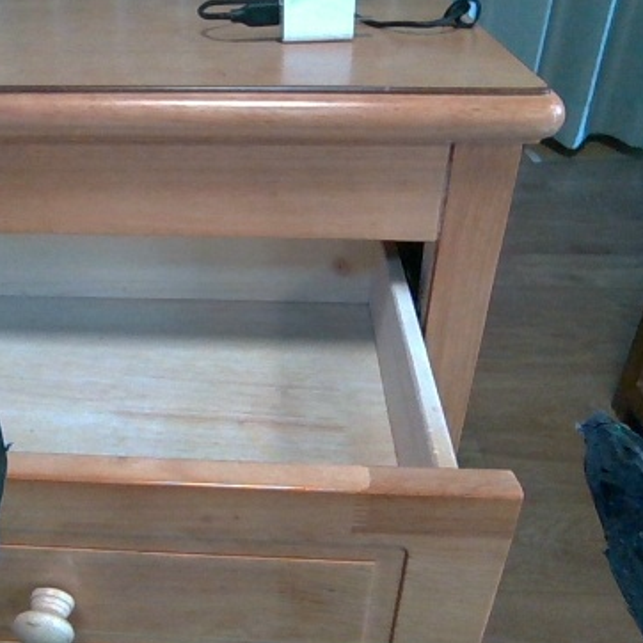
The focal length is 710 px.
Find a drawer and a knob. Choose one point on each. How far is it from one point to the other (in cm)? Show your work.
Drawer: pixel (249, 503), depth ≈ 25.5 cm
Knob: pixel (43, 627), depth ≈ 27.9 cm
Gap in the image plane ≈ 9.9 cm
Depth gap = 27.9 − 25.5 = 2.4 cm
Total distance = √(gap in the image plane² + depth gap²) = √(9.9² + 2.4²) = 10.2 cm
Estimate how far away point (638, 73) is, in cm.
153.4
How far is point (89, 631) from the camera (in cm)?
30.7
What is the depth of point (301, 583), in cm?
27.7
